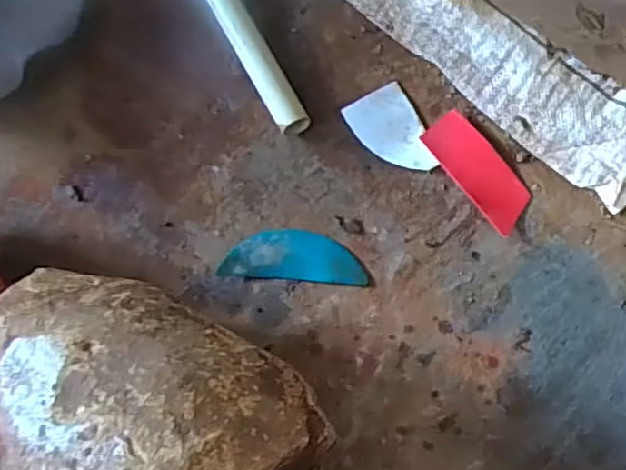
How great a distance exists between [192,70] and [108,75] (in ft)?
0.227

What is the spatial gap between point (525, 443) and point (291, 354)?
20.7 cm

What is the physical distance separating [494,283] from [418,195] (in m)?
0.098

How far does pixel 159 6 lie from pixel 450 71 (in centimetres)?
24.6

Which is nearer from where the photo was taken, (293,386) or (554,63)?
(293,386)

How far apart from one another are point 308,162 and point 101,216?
0.179 meters

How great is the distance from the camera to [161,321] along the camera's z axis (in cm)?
42.4

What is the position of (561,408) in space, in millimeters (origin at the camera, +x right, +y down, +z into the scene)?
(205, 143, 471)

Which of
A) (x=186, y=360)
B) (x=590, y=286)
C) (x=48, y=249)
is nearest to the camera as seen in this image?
(x=186, y=360)

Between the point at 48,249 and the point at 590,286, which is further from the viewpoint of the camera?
the point at 48,249

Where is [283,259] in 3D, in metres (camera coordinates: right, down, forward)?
(-0.020, 0.022, 0.528)

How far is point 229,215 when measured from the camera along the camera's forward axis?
548mm

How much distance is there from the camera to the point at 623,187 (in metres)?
0.477

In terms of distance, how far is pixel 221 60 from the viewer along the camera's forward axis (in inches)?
21.54

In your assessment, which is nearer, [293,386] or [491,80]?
[293,386]

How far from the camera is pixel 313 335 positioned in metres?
0.514

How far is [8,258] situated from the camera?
1.865 ft

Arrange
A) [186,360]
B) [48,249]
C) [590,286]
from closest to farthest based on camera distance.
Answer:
[186,360] → [590,286] → [48,249]

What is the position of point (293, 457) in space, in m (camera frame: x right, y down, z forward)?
(-0.009, 0.138, 0.382)

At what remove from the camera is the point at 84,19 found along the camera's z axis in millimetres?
561

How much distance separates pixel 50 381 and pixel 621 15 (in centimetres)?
42.4

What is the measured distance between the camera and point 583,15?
406 mm

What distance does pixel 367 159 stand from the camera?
0.525m
